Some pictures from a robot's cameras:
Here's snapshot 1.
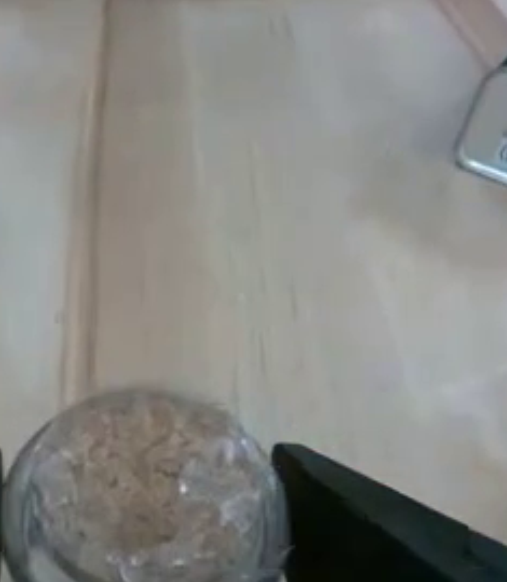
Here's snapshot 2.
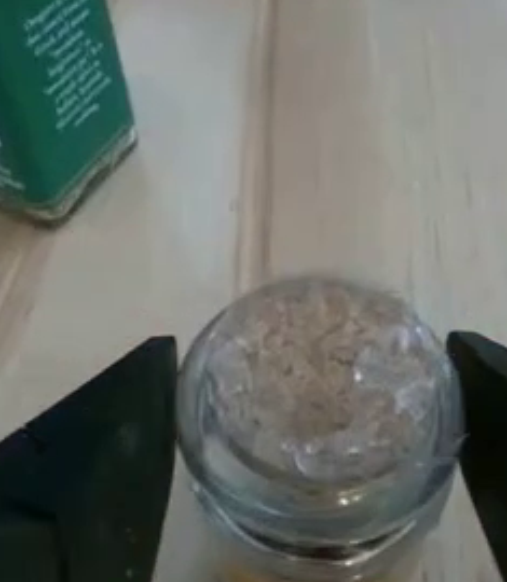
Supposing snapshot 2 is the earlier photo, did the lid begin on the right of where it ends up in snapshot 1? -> yes
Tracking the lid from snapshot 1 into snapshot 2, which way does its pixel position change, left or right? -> right
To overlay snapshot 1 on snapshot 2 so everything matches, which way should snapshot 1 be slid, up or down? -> up
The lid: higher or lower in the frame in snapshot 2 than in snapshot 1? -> higher
